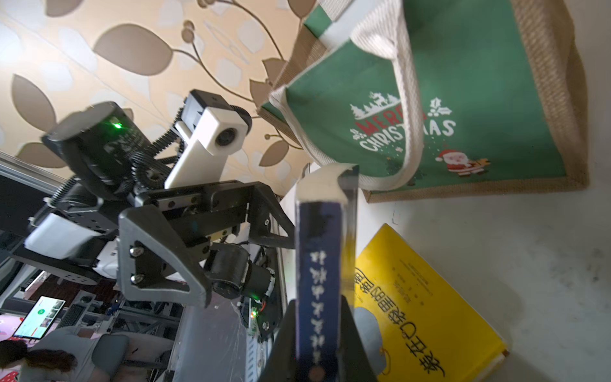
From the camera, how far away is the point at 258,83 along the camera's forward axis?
584 millimetres

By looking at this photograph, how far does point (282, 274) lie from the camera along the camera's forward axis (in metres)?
0.502

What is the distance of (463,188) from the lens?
27.7cm

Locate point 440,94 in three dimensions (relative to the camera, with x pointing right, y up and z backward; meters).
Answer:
(0.109, 0.073, -0.171)

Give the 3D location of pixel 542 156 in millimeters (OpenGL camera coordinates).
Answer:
(212, 29, -187)

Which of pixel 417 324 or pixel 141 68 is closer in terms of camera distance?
pixel 417 324

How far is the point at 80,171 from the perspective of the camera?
207 mm

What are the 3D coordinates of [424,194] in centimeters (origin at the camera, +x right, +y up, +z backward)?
(17.6, -0.5, -31.7)

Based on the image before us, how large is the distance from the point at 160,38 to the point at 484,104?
0.634 metres

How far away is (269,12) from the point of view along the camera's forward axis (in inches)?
20.20

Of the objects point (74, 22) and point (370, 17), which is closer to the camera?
point (370, 17)

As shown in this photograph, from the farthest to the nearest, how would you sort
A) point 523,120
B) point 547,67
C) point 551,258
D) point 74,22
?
point 74,22, point 551,258, point 523,120, point 547,67

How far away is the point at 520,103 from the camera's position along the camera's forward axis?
5.97 inches

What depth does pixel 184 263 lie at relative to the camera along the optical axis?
154 mm

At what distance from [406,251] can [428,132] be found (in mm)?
121

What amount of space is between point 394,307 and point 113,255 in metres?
0.477

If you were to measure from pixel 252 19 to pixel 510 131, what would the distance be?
1.833 feet

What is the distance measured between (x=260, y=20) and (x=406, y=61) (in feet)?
1.709

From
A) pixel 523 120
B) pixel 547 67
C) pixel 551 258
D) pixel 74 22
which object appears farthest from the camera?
pixel 74 22

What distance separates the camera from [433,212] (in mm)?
295

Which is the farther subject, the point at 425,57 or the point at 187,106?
the point at 187,106

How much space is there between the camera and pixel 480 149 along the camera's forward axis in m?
0.209

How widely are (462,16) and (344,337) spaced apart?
6.53 inches
